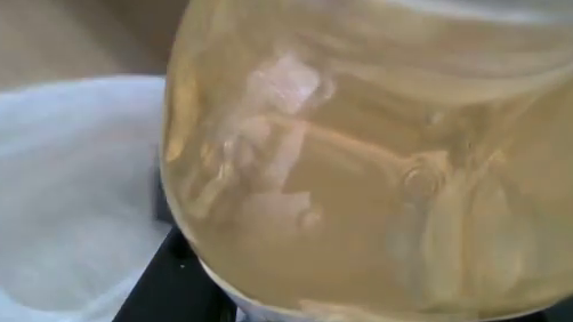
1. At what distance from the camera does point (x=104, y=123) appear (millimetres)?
In this image, the depth of point (x=104, y=123) is roughly 334 millimetres.
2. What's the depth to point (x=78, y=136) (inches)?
The camera sees point (x=78, y=136) at a depth of 12.7 inches.
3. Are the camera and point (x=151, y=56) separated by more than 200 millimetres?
yes
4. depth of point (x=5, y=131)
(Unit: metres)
Relative to the camera, point (x=5, y=131) sits at a depth of 0.282 metres.
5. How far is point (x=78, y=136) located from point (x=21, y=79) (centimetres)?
The segment joining point (x=78, y=136) and point (x=21, y=79) has a length of 20.5 centimetres.
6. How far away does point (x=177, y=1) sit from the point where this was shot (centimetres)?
Looking through the camera, point (x=177, y=1) is about 62.9 centimetres away.
